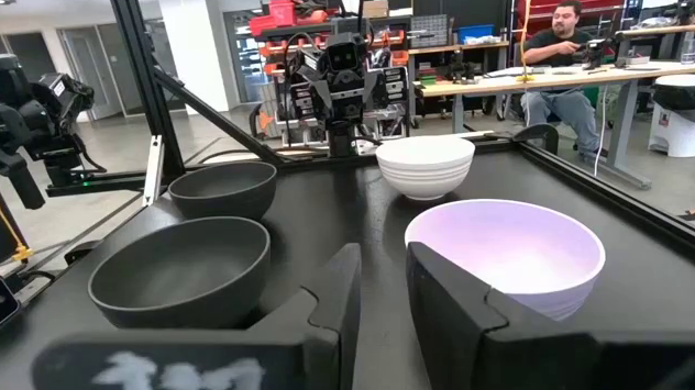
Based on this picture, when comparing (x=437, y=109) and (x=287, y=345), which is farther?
(x=437, y=109)

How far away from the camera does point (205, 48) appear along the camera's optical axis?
4.884 meters

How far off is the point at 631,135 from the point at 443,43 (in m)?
2.050

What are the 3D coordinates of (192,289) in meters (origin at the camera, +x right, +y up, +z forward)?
(-0.152, -0.093, 0.351)

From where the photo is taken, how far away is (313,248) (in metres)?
0.447

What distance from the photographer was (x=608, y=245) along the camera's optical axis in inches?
15.49

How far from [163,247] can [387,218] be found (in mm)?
285

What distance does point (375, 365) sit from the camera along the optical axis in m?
0.274

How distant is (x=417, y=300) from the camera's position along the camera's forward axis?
9.1 cm

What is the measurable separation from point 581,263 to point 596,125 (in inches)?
133.03

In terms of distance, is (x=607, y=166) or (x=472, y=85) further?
(x=607, y=166)

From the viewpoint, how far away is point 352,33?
0.549 m

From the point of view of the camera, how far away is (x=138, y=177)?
0.758m

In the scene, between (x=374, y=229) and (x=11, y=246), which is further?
(x=11, y=246)

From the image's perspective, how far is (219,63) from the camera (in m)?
4.996

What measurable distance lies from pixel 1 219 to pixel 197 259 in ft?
8.508

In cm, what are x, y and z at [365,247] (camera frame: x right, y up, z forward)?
(2.2, -6.5, 43.9)

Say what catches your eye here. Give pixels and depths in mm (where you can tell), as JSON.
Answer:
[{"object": "white bowl", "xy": [425, 164]}, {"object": "lavender bowl", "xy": [506, 258], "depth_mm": 336}]
